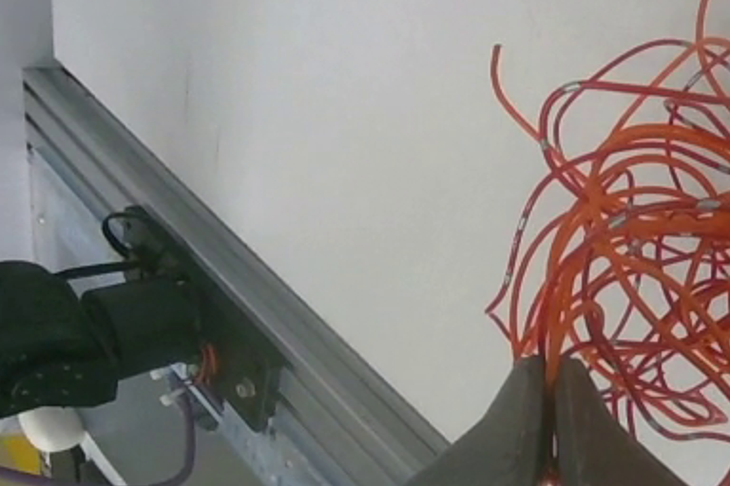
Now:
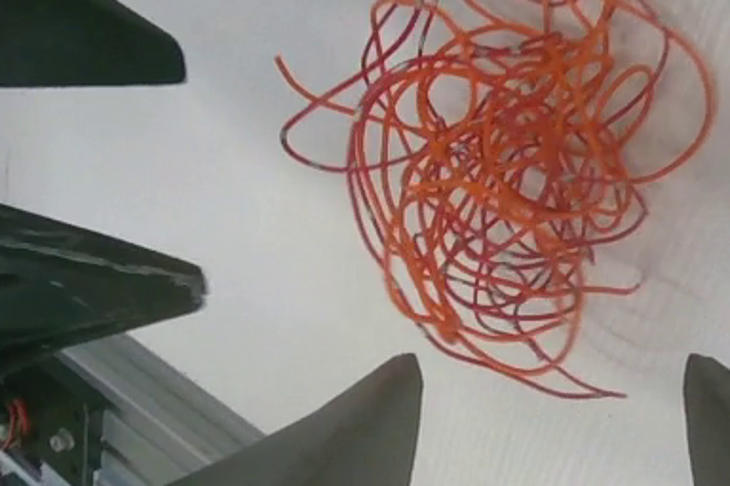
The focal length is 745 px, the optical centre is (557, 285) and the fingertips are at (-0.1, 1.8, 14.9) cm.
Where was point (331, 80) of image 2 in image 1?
[538, 98]
